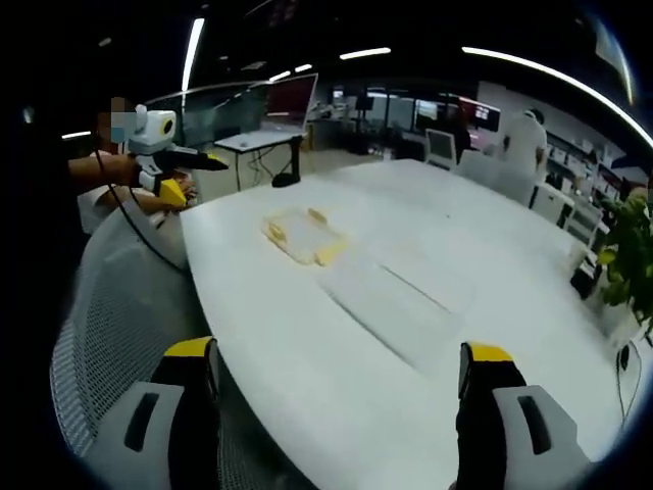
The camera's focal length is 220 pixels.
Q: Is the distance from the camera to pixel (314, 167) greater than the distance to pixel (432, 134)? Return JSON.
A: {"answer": true}
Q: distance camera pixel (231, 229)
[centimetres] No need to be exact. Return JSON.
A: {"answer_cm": 44}
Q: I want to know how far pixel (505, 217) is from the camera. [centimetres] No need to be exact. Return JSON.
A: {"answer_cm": 57}
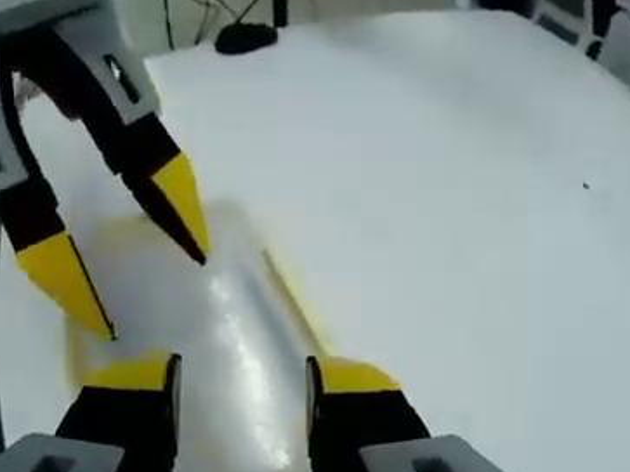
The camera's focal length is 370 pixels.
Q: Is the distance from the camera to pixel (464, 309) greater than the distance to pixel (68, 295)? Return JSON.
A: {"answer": true}
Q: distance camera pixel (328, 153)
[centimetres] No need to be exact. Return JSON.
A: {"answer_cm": 34}
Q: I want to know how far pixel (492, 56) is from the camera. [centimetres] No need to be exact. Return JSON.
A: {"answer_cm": 54}
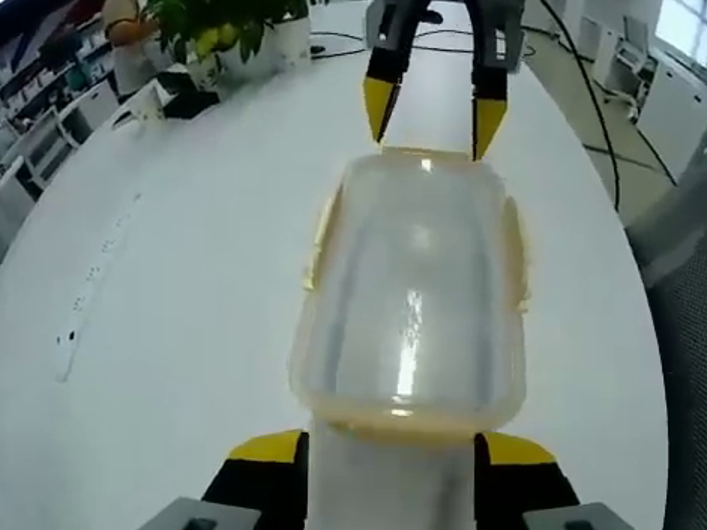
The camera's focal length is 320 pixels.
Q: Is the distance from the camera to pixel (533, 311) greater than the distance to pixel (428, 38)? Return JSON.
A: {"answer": false}
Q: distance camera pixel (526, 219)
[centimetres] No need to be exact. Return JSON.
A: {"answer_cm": 26}
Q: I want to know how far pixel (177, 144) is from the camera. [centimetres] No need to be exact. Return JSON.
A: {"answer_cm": 44}
